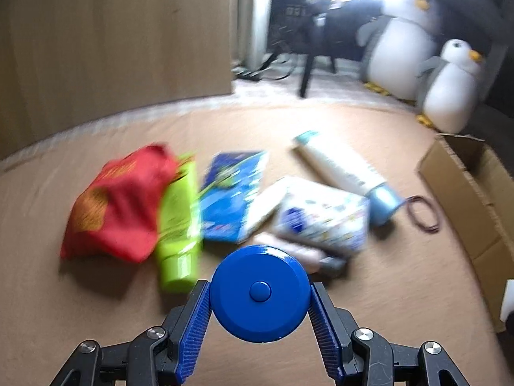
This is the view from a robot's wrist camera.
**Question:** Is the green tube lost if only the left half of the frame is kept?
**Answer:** no

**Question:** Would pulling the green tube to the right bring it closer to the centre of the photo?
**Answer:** yes

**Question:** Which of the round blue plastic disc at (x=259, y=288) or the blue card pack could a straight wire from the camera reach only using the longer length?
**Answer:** the blue card pack

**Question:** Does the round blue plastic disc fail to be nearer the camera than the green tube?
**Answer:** no

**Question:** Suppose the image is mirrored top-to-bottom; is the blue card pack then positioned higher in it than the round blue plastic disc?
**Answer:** no

